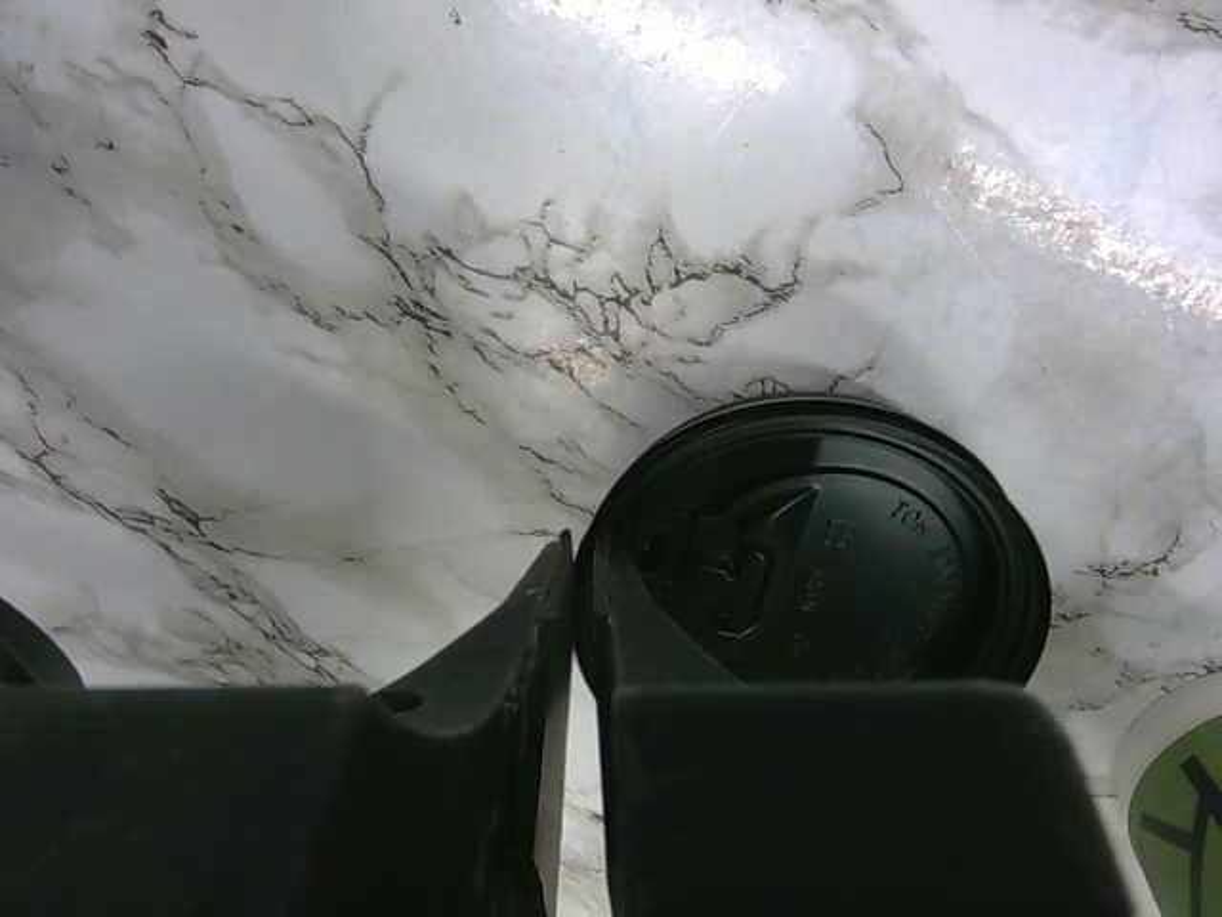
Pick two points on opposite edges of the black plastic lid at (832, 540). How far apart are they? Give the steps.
Physical size ≈ 9.6 cm
Endpoints: (583, 545), (1033, 537)
Size in the image = √((1033 - 583)² + (545 - 537)²) = 450 px
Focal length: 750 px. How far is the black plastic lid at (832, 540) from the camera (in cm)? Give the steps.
Distance = focal length × physical size / size in the image = 750 × 9.6 / 450 = 16.0 cm
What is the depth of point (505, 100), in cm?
15.0
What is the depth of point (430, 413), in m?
0.18
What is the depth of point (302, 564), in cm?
20.2
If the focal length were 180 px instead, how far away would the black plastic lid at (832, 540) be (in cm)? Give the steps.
Distance = focal length × physical size / size in the image = 180 × 9.6 / 450 = 3.8 cm
